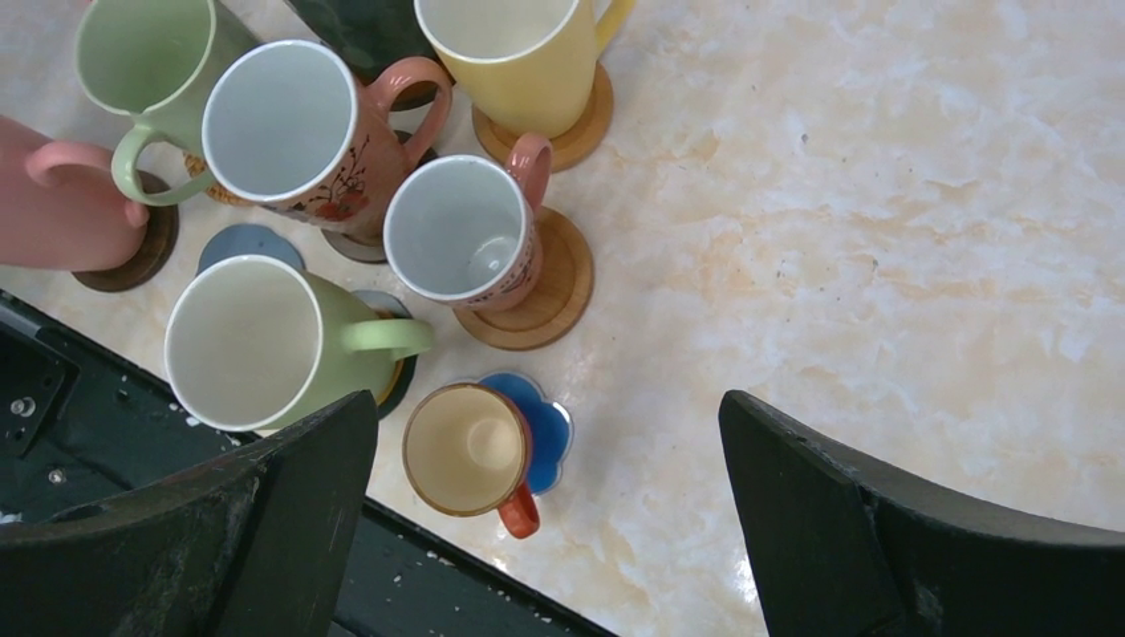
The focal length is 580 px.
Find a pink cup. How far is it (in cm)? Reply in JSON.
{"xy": [72, 224], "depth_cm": 33.7}
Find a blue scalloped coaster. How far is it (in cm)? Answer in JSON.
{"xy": [548, 418], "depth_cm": 33.5}
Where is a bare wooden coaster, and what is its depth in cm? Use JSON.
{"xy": [118, 279], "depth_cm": 39.2}
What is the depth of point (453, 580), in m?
0.331
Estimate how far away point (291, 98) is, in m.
0.295
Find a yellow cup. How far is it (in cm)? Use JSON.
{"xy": [518, 72], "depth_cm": 26.2}
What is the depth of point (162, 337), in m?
0.388
